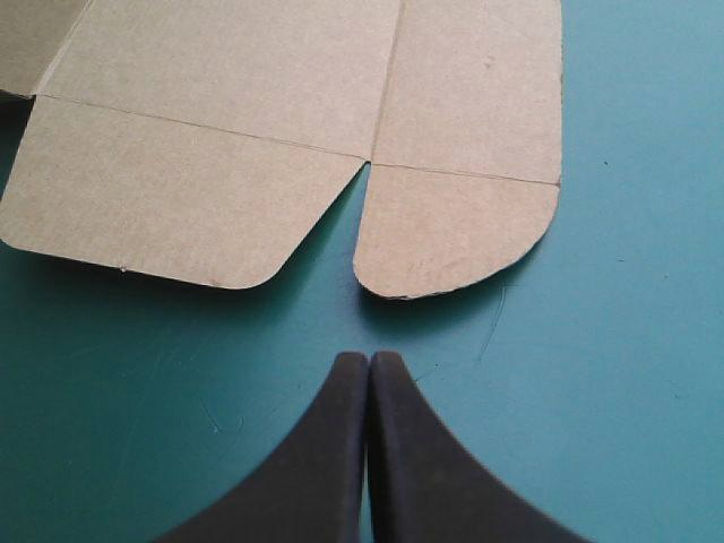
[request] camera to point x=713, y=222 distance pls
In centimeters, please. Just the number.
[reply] 26.7
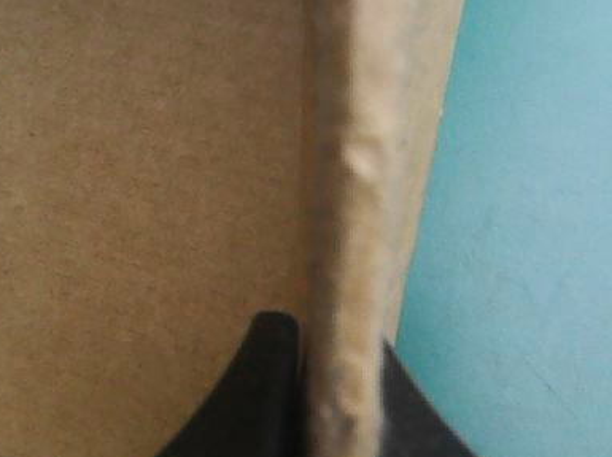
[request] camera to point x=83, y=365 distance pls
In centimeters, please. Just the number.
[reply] 20.7
